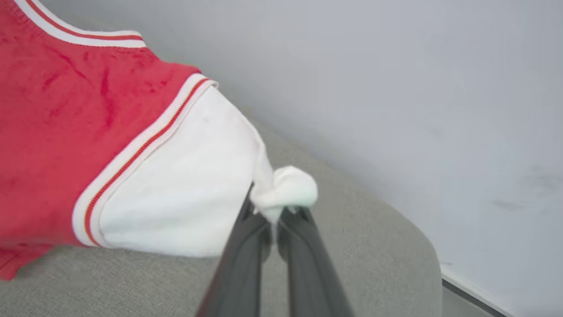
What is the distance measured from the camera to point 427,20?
35.6cm

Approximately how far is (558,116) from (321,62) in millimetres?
337

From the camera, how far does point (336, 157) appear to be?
59.9 centimetres

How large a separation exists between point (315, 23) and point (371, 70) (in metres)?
0.112

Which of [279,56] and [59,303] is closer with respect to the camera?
[59,303]

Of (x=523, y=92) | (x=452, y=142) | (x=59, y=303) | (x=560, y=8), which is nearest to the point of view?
(x=59, y=303)

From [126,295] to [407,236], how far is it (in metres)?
0.359

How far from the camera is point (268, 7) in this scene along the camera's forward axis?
1.376 feet

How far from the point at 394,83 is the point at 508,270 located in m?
0.527

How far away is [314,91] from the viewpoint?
19.78 inches

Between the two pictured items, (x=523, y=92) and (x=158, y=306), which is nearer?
(x=158, y=306)

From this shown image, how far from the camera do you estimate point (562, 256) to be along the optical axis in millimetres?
522

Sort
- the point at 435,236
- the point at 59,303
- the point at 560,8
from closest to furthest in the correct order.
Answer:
the point at 59,303, the point at 560,8, the point at 435,236

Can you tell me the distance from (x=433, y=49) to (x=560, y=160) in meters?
0.262

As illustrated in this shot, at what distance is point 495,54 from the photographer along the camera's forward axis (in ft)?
1.162

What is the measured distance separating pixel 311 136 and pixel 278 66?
16.5cm

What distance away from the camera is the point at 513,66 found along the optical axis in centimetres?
35.7

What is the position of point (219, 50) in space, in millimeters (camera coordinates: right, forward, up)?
(-115, 511, 201)

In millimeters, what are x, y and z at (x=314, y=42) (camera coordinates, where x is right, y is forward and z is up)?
(51, 436, 180)

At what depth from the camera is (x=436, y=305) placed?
1.204 feet

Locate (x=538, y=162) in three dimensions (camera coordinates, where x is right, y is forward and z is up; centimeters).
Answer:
(39.5, 42.6, -0.6)

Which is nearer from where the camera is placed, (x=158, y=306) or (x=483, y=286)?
(x=158, y=306)

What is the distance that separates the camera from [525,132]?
410 millimetres
